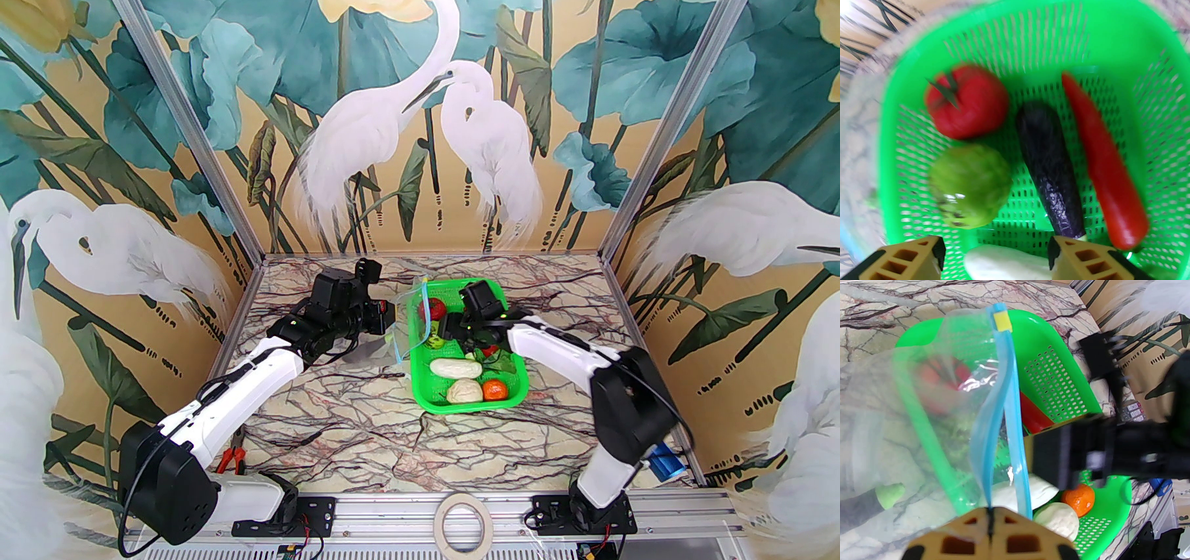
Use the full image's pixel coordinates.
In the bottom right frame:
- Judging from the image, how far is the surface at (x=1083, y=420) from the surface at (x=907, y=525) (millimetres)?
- about 238 millimetres
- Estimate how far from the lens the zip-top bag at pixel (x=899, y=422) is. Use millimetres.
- about 295 millimetres
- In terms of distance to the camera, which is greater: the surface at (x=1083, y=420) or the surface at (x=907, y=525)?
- the surface at (x=907, y=525)
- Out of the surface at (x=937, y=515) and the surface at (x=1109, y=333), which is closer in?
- the surface at (x=937, y=515)
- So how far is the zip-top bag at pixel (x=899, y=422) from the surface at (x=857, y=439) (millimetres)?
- about 63 millimetres
